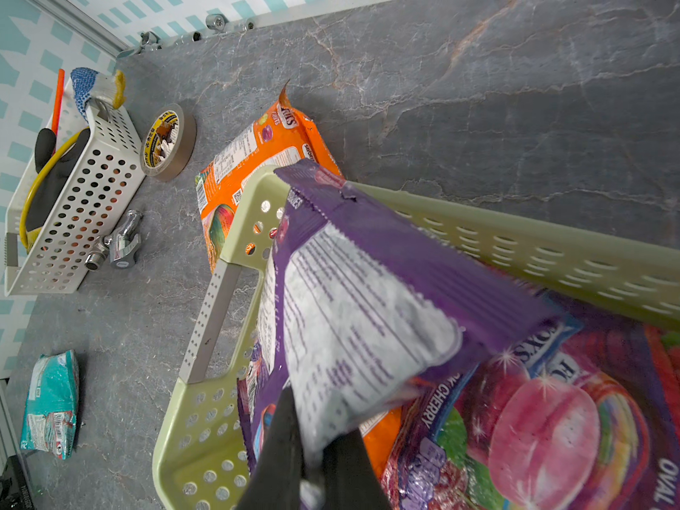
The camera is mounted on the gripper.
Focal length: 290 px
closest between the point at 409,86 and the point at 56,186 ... The point at 409,86
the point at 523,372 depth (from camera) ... 13.9 cm
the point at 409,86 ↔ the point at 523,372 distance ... 20.5 cm
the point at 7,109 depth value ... 47.3 cm
